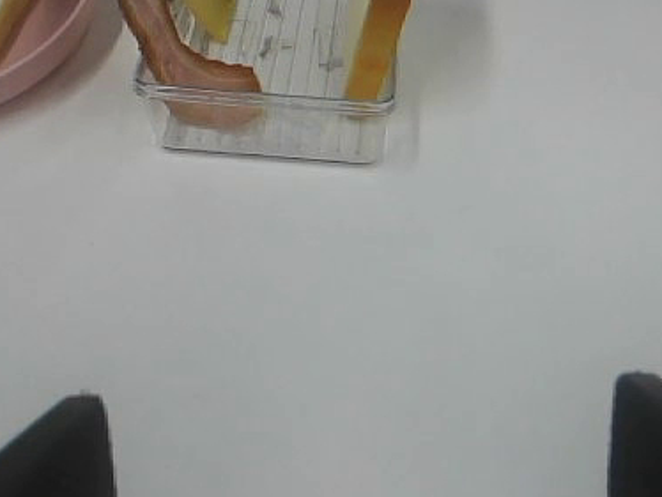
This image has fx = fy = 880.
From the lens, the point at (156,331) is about 16.1 in away.
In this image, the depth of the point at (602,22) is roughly 21.8 in.
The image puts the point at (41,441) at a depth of 4.0 in.
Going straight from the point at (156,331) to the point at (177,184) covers 3.6 in.
